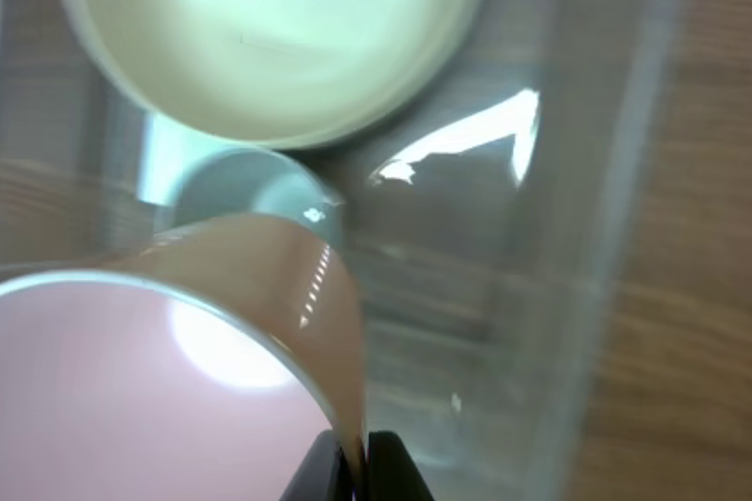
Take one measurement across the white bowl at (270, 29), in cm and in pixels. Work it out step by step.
Real size ≈ 15.3 cm
Edges: (80, 38), (461, 38)
Size in the image = 461 − 80 = 381 px
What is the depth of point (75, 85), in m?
0.353
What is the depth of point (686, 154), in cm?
29.8
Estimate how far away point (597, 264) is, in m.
0.312
